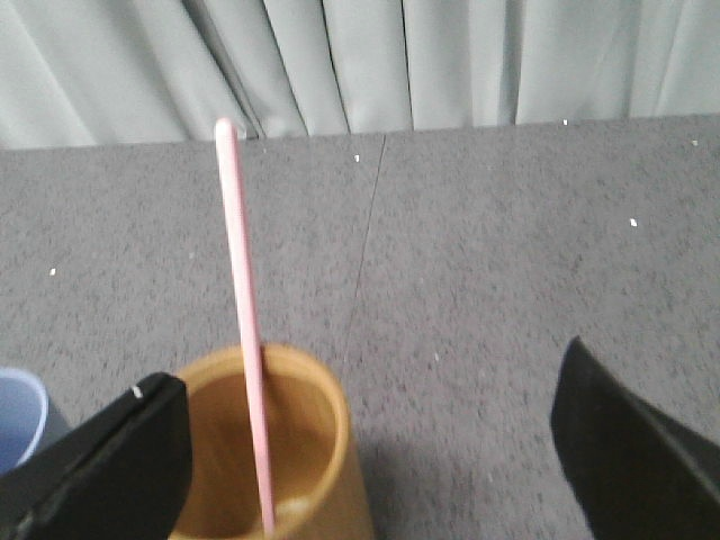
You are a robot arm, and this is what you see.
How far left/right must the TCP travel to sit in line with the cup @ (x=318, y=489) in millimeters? 16 millimeters to the left.
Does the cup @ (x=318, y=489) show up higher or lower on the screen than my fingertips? Lower.
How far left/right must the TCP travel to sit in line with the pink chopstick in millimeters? 53 millimeters to the left.
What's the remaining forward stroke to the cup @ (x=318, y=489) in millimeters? About 47 millimeters.
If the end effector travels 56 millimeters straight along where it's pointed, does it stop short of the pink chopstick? Yep.
